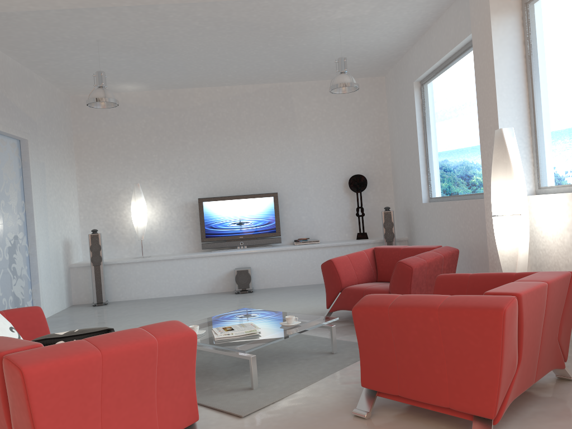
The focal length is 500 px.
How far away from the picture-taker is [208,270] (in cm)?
805

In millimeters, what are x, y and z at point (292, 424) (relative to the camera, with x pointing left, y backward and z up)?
(-37, -2847, -1206)

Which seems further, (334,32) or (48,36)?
(334,32)

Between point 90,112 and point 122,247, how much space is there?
239 centimetres

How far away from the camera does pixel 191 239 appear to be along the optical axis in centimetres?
863

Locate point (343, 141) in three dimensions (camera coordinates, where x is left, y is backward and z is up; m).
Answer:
(-1.02, -8.80, 1.30)

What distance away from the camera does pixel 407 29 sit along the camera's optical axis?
653 cm

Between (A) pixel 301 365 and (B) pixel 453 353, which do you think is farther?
(A) pixel 301 365

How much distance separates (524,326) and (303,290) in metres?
5.22

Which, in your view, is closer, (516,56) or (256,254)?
(516,56)

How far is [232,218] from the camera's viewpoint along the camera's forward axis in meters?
8.43

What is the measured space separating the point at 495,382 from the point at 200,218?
6545 mm

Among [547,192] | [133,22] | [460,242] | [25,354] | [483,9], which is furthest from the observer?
[460,242]

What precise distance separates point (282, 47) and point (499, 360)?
5.54 meters

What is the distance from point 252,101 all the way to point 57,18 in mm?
3828

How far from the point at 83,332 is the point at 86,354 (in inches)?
13.2

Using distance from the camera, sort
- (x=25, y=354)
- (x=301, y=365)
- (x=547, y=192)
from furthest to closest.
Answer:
(x=547, y=192), (x=301, y=365), (x=25, y=354)

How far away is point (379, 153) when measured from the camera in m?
8.84

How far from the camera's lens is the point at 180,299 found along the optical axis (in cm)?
769

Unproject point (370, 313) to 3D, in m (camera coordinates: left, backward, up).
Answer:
(-0.49, -2.84, -0.57)

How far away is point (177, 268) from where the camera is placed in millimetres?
8028

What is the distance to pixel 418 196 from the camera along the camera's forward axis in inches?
296

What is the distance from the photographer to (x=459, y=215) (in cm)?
606
